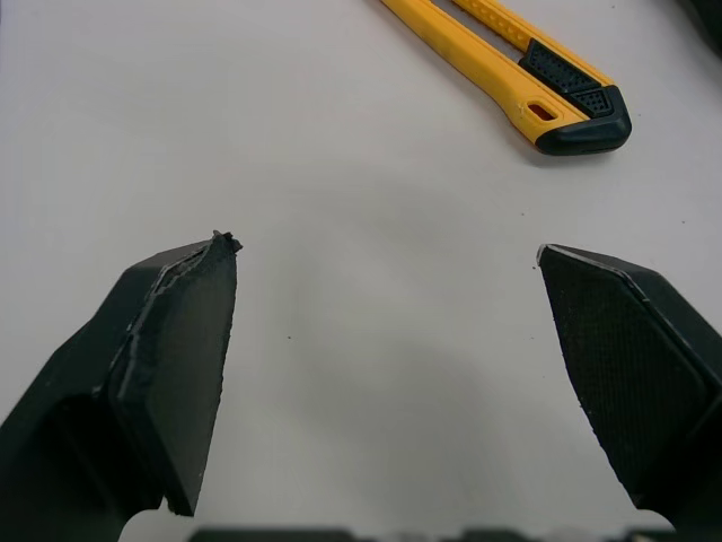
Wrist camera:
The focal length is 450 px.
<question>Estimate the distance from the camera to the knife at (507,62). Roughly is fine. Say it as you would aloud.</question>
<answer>Seventeen centimetres</answer>
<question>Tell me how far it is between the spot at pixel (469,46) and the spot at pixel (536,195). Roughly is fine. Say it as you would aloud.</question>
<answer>Seven centimetres</answer>
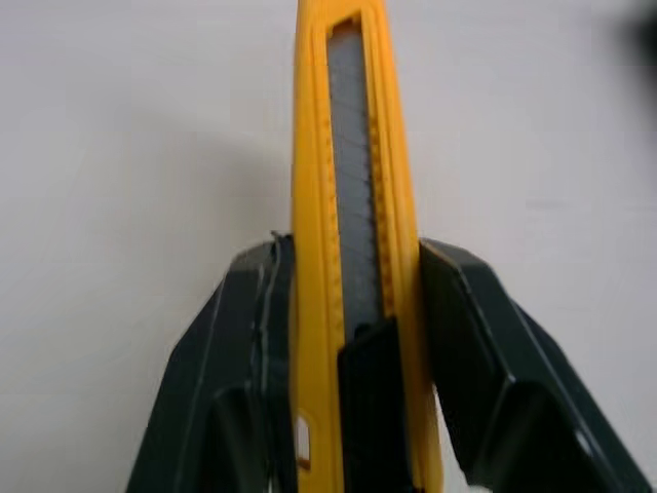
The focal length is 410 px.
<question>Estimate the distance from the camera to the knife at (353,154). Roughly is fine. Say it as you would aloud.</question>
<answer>Ten centimetres</answer>
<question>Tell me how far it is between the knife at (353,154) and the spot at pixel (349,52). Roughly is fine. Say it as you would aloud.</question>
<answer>Three centimetres</answer>
